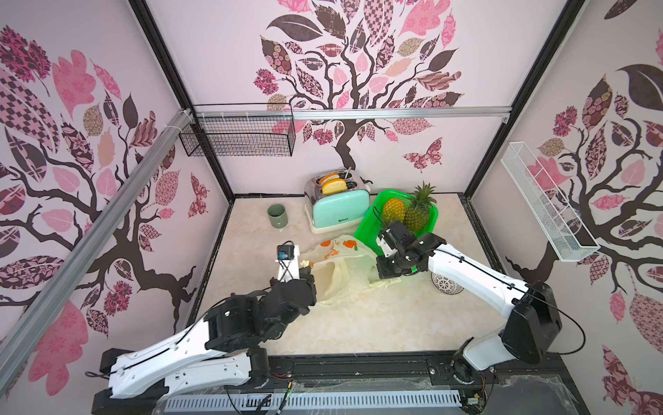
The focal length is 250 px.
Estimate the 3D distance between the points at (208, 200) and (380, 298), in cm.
82.7
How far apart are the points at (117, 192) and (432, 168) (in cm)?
114.0
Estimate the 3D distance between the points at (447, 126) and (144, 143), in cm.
105.6
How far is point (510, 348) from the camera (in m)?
0.471
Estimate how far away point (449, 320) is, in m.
0.858
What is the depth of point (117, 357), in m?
0.434
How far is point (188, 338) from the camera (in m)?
0.420
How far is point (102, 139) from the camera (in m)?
0.594
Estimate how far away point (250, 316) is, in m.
0.432
